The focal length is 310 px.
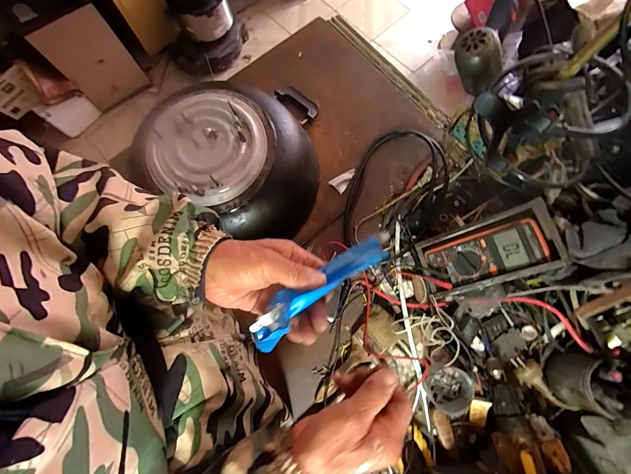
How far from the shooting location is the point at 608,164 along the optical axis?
21.30 inches

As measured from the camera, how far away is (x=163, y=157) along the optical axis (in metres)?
0.534

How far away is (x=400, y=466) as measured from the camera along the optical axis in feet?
1.542

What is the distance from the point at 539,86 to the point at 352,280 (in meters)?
0.406

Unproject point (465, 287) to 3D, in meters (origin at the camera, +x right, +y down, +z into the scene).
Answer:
(0.255, 0.085, 0.530)

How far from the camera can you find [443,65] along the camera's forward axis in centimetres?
152.6

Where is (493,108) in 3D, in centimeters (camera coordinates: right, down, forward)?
(19.2, -13.9, 33.7)

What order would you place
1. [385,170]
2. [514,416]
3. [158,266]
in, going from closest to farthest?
[158,266] → [514,416] → [385,170]

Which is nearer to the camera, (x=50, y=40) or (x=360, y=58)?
(x=360, y=58)

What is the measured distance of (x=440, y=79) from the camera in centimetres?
155.7

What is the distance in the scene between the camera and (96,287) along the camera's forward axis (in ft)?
0.935

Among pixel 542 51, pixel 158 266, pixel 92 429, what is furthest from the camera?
pixel 542 51

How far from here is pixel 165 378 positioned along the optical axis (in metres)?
0.338

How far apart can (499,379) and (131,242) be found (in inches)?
22.43

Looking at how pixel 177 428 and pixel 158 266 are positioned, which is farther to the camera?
pixel 177 428

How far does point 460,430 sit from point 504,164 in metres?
0.439

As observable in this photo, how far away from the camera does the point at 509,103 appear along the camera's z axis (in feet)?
1.117

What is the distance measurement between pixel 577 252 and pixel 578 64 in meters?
0.269

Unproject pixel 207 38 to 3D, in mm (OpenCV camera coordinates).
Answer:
(-530, -975, 1536)

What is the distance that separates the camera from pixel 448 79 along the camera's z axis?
1543 millimetres

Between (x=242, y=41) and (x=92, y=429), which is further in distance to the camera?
(x=242, y=41)

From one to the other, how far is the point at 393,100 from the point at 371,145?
0.127 metres

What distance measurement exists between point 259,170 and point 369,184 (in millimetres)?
245
